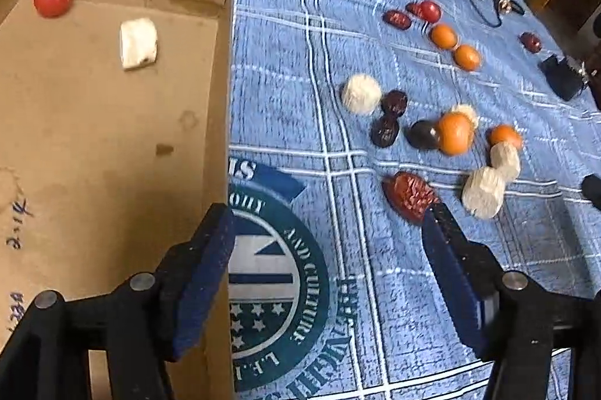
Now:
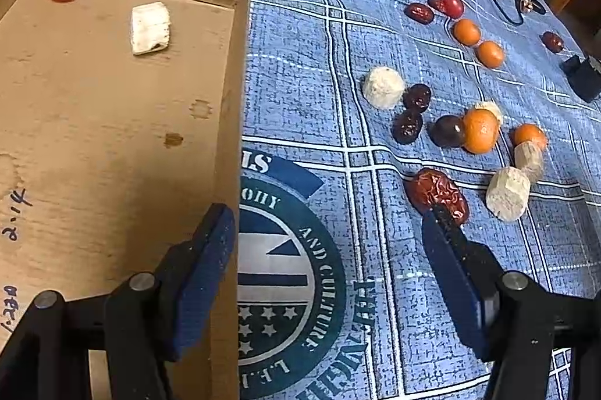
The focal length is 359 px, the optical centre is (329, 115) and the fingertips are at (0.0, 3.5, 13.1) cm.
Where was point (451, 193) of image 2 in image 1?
[426, 194]
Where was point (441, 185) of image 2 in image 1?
[416, 186]
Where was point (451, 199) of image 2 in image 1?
[426, 199]
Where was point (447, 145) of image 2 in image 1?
[423, 147]
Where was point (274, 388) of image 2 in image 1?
[265, 379]
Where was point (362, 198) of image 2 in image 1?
[342, 200]
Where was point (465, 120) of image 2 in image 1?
[441, 124]
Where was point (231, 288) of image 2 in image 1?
[225, 287]
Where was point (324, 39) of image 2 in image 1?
[304, 48]
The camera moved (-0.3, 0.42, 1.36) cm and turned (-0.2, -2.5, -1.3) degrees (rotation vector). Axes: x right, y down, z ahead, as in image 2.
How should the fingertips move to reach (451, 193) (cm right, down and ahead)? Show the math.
Same point in image 1: (426, 194)
Lens distortion: too large to triangulate
Estimated depth ≈ 21.0 cm
Right of the camera ≈ 7.6 cm
Down from the camera ≈ 4.8 cm
Offset = (right, down, depth) − fingertips = (7.6, 4.8, 21.0) − (0.0, 3.5, 13.1) = (7.6, 1.3, 7.9) cm
Would the fingertips close on that exact spot? no
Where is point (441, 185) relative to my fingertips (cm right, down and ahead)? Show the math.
Same point in image 1: (416, 186)
Lens distortion: too large to triangulate
Estimated depth ≈ 21.2 cm
Right of the camera ≈ 7.0 cm
Down from the camera ≈ 4.3 cm
Offset = (right, down, depth) − fingertips = (7.0, 4.3, 21.2) − (0.0, 3.5, 13.1) = (7.0, 0.8, 8.1) cm
Would the fingertips close on that exact spot? no
